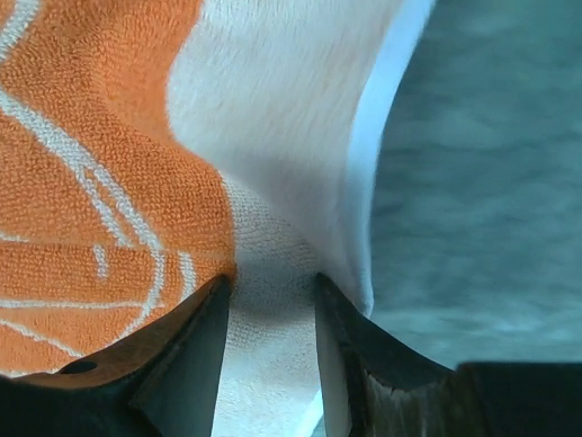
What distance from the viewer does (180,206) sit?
0.135 m

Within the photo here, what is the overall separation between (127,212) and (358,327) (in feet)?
0.265

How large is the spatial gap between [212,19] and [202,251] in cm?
6.8

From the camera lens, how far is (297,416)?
176 mm

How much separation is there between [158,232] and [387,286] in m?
0.079

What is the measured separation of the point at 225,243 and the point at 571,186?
0.351ft

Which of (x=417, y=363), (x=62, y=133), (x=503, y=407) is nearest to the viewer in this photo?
(x=503, y=407)

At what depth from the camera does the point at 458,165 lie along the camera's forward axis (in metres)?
0.131

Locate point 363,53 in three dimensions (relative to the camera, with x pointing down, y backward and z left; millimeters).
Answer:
(-43, -116, -19)

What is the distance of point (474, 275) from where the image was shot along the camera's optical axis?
0.486 ft

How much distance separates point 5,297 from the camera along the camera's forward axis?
0.501 ft

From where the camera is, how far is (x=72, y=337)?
160mm

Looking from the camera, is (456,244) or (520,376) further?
(456,244)

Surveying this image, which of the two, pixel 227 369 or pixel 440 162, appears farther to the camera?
pixel 227 369

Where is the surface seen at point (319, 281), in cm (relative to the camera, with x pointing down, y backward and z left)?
(2.0, -13.9, -0.9)

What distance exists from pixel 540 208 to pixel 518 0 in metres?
0.061

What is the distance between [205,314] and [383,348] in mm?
46

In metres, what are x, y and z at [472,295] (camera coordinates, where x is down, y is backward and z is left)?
(0.027, -0.152, -0.062)

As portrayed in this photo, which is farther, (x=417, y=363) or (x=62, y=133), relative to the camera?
(x=62, y=133)

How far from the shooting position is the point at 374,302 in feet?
0.507

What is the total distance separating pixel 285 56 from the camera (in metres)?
0.117

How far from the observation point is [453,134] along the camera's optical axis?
0.127 meters

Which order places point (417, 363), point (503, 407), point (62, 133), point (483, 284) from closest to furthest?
point (503, 407) < point (417, 363) < point (62, 133) < point (483, 284)
